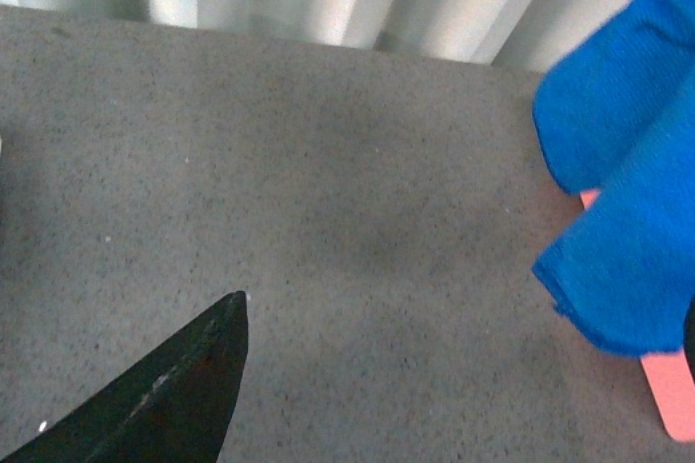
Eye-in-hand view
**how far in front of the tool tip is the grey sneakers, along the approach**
The camera can't see the grey sneakers from here.

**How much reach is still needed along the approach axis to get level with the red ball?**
I can't tell, because I don't see any red ball.

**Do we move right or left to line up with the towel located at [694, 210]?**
Right for the towel located at [694, 210].

